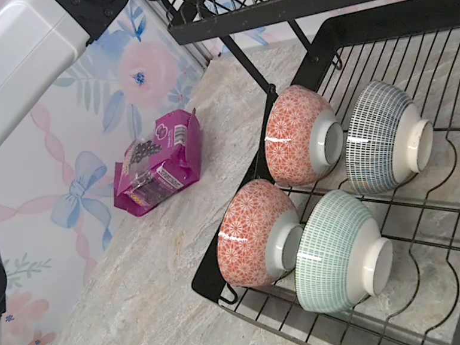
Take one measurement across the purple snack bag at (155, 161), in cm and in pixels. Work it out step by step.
Physical span ≈ 11.7 cm
Edges: (142, 139), (176, 193)
Span in pixels = sqrt((176 - 142)^2 + (193 - 139)^2) = 64 px
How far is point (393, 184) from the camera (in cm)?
40.9
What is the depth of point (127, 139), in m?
0.84
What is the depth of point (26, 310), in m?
0.72
